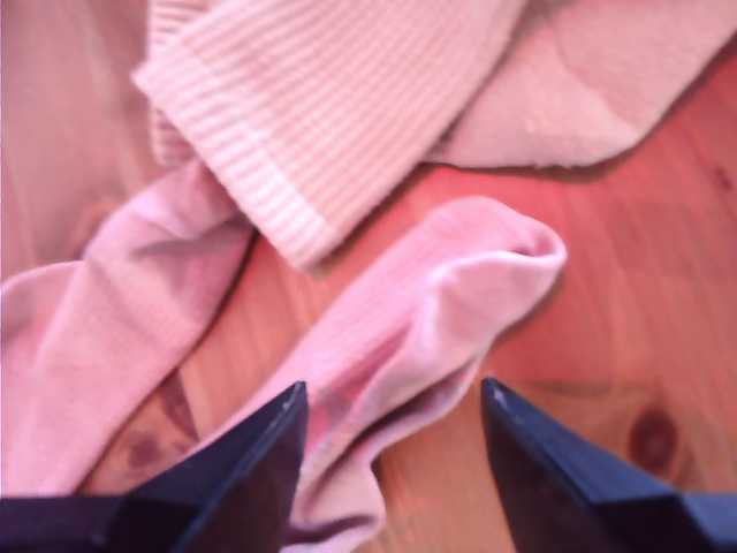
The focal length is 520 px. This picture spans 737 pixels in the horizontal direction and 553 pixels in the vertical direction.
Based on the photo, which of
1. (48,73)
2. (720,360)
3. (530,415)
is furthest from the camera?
(48,73)

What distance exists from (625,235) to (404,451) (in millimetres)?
86

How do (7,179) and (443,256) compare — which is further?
(7,179)

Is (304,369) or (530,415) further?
(304,369)

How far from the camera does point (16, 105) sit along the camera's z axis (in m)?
0.20

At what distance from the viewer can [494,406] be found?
117 mm

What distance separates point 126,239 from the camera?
0.479 feet

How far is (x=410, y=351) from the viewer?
125mm

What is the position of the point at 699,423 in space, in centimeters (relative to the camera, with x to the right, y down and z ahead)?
(8.2, 3.5, 13.2)

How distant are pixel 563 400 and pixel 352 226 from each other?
75 mm

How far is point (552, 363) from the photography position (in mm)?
142

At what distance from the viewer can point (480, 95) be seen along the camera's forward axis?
13.4 cm

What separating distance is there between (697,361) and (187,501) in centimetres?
12.3

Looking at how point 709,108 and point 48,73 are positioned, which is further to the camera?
point 48,73

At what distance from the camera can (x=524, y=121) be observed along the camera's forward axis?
0.13 metres

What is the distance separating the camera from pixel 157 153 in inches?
6.46

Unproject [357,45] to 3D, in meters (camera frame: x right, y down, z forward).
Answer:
(-0.005, -0.065, 0.143)

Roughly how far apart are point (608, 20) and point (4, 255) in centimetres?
21.5

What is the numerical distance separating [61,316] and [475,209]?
13.4 cm

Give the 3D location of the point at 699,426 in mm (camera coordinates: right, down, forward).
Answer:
(82, 36, 132)

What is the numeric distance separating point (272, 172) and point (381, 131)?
3.2cm

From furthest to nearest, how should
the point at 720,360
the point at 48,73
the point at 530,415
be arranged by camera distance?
the point at 48,73, the point at 720,360, the point at 530,415

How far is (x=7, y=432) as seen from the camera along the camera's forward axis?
0.609ft
